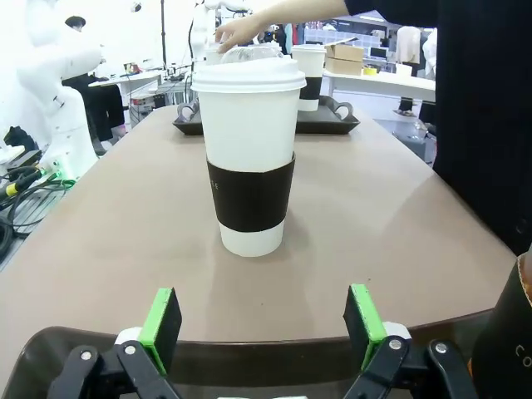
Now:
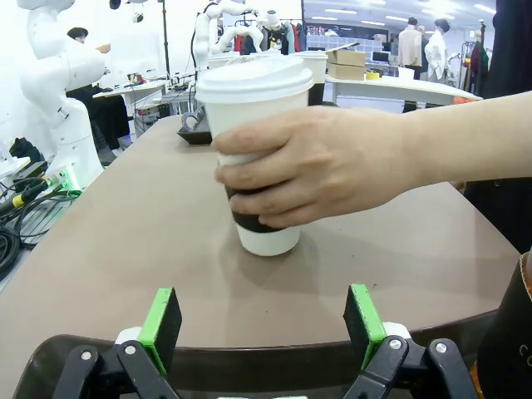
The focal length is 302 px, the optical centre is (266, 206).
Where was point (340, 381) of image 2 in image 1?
[337, 376]
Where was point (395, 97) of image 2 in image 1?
[391, 93]
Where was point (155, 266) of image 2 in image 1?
[149, 258]
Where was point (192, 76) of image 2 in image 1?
[188, 66]
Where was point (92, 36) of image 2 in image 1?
[90, 26]
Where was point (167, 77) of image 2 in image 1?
[163, 67]
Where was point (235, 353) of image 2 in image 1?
[230, 347]
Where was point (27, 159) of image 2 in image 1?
[22, 147]
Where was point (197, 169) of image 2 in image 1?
[192, 161]
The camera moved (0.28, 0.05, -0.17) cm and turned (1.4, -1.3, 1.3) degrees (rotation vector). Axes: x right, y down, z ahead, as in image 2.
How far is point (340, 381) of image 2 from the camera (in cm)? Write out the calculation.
In image 1: (337, 376)
Lens distortion: too large to triangulate
Estimated depth ≈ 16.7 cm
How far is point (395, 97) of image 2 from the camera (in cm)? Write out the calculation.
In image 1: (391, 93)
Lens distortion: too large to triangulate
Estimated depth ≈ 178.8 cm
